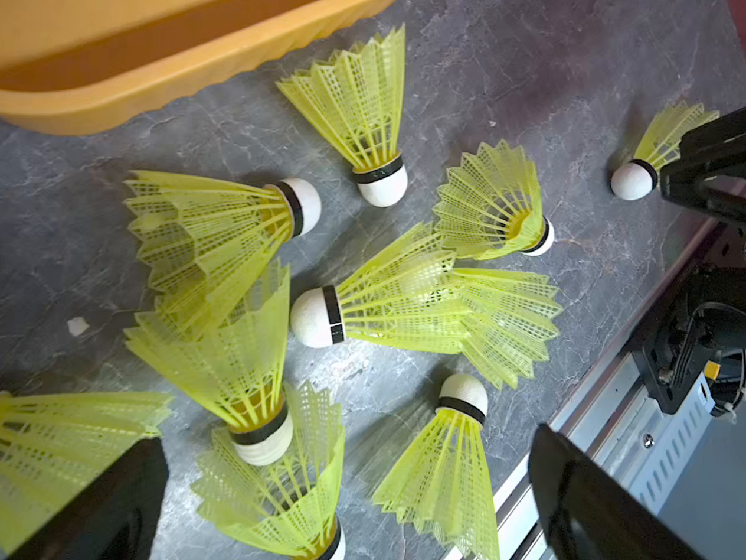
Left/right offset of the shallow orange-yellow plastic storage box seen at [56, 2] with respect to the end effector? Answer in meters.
0.122 m left
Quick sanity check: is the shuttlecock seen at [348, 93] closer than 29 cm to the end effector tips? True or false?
true
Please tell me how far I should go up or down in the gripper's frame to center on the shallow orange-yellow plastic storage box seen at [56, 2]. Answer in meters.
0.092 m up
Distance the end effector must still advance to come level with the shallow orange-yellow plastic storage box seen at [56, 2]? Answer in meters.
0.126 m
